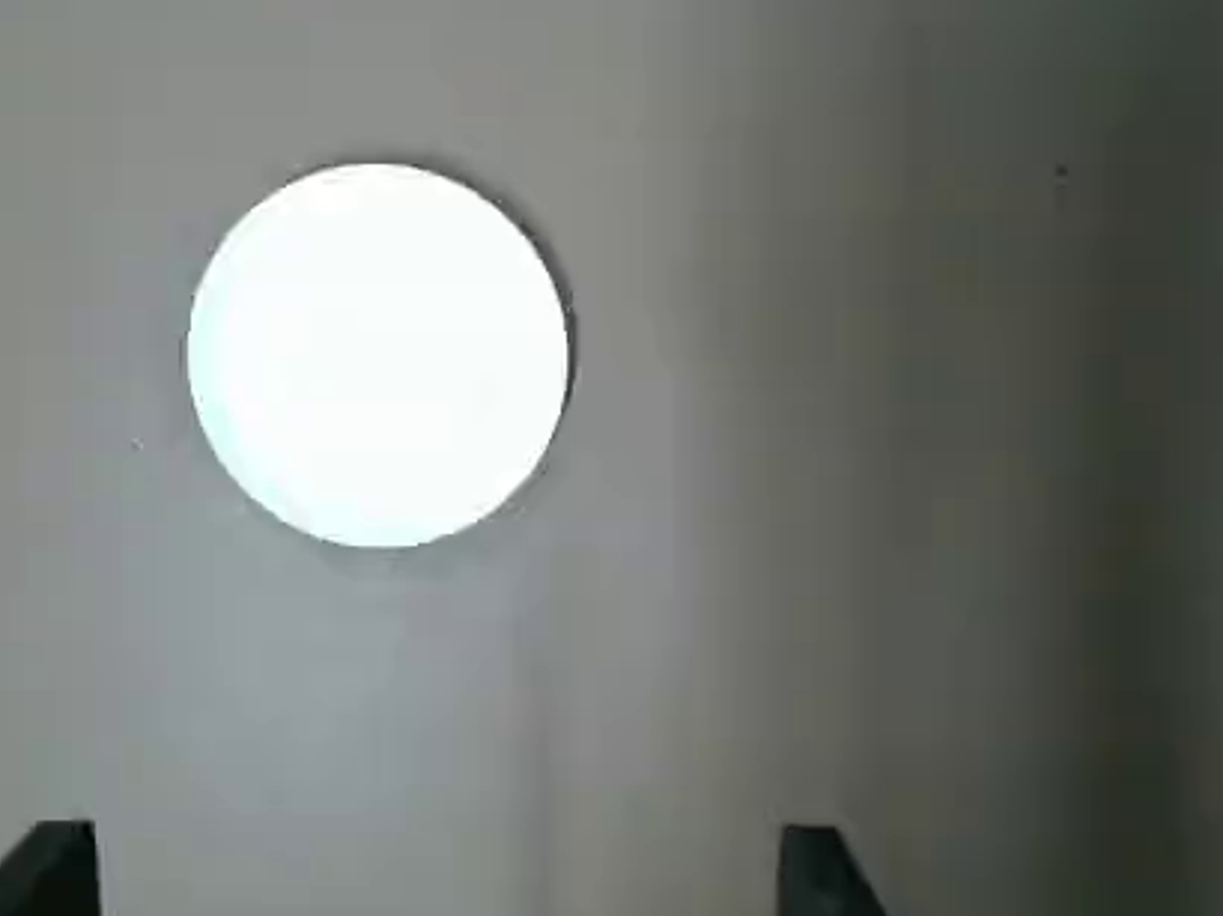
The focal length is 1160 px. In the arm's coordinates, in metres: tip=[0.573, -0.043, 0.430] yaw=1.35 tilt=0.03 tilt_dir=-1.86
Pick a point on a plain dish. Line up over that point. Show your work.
Plain dish: pixel (380, 350)
Where the gripper would land: (527, 464)
Offset right in the image ≈ -0.074 m
Offset up in the image ≈ 0.055 m
Image right, in the arm's axes = (cos(yaw), sin(yaw)) = (cos(1.35), sin(1.35)) = (0.219, 0.976)
Image up, in the arm's axes = (-sin(yaw), cos(yaw)) = (-0.976, 0.219)
Move = offset right * image right + offset up * image up = -0.074 * (0.219, 0.976) + 0.055 * (-0.976, 0.219) = (-0.070, -0.060) m
Goal = tip + move = (0.573, -0.043) + (-0.070, -0.060) = (0.503, -0.103) m
Distance to move = sqrt((-0.070)^2 + (-0.060)^2) = 0.092 m
Lined up before the move (within 0.02 m)? 0.092 >= 0.02, so no
